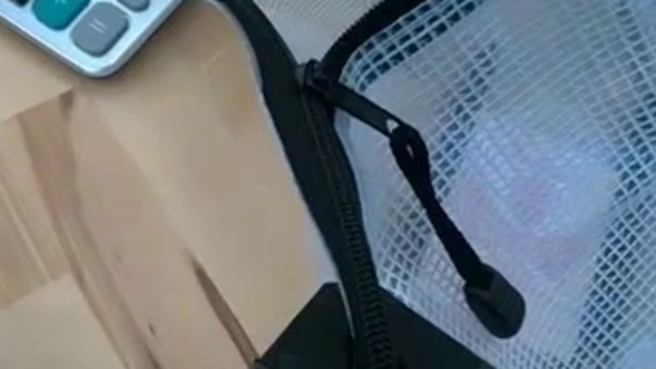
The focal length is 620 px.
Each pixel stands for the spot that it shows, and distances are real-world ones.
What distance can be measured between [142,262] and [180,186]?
3.6 centimetres

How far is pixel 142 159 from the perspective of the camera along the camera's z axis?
255 mm

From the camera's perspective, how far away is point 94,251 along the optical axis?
9.27 inches

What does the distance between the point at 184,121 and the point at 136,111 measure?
21 mm

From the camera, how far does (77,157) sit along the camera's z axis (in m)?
0.25

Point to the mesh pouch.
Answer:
[588, 115]

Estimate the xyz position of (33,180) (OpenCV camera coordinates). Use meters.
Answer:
(-0.118, -0.002, 0.243)

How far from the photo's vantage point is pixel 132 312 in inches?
8.99

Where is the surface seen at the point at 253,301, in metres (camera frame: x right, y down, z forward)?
(-0.029, 0.045, 0.239)

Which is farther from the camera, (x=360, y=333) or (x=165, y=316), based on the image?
(x=165, y=316)

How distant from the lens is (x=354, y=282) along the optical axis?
0.08m

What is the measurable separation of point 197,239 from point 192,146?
4.2 centimetres

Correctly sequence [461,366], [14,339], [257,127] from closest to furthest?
[461,366] < [14,339] < [257,127]

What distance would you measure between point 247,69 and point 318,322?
0.695 ft

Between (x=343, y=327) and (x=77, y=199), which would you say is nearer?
(x=343, y=327)

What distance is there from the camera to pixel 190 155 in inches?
10.24

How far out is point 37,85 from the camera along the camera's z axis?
0.26 metres

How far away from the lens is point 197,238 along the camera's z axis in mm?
246
